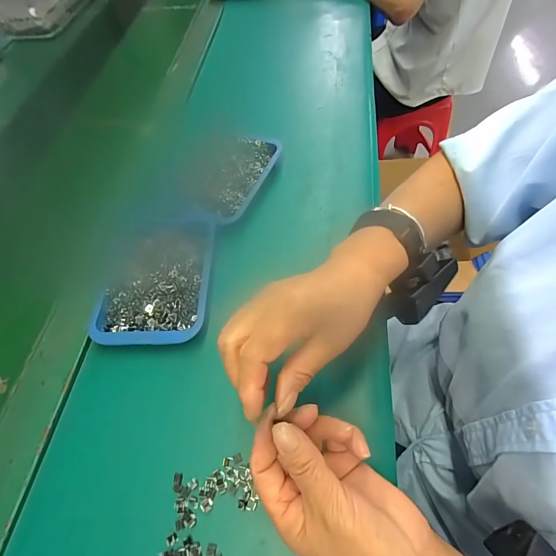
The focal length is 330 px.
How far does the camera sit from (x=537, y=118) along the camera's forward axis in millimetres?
235

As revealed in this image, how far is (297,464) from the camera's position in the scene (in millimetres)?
201

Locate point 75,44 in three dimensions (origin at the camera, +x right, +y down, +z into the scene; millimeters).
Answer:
(-488, -562, 788)

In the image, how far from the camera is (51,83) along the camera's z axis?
76.1cm

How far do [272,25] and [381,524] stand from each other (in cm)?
83.4

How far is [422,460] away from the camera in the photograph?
0.357 metres

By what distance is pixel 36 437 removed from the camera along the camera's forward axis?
29.6cm

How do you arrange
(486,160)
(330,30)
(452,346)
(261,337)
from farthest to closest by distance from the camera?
(330,30)
(452,346)
(486,160)
(261,337)

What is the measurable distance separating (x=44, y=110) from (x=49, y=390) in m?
0.765

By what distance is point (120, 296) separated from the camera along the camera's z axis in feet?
1.121

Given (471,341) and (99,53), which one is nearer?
(471,341)

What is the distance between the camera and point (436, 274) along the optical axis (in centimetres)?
27.6

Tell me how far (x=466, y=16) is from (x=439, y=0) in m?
0.086

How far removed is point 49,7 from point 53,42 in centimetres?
9.4

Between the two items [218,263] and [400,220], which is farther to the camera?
[218,263]

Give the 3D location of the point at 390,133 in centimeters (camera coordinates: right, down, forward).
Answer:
(37.0, -47.7, 108.0)

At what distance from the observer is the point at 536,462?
192 mm

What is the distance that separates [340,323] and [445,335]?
0.158 m

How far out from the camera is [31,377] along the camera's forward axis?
32.6 centimetres

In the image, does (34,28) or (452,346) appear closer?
(452,346)

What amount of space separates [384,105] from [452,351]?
2.913ft

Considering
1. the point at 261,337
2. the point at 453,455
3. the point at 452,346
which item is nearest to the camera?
the point at 261,337

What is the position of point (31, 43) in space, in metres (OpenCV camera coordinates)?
(-0.529, -0.504, 0.703)
